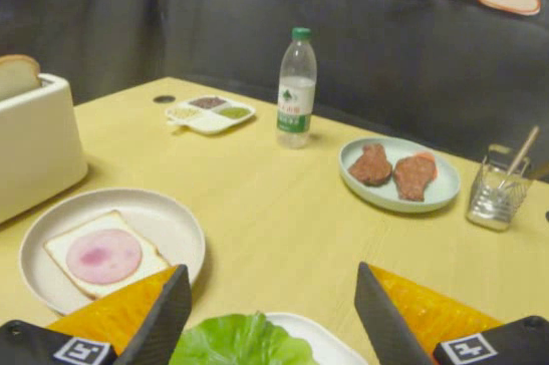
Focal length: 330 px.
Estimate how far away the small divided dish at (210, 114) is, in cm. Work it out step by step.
Real span ≈ 18.5 cm
Edge pixels: (165, 115), (254, 115)
Apparent span = 254 − 165 = 89 px
Distance = focal length × real span ÷ apparent span = 330 × 18.5 ÷ 89 = 68.6 cm
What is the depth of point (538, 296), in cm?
27.9
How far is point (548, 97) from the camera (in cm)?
55.1
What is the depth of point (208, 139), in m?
0.600
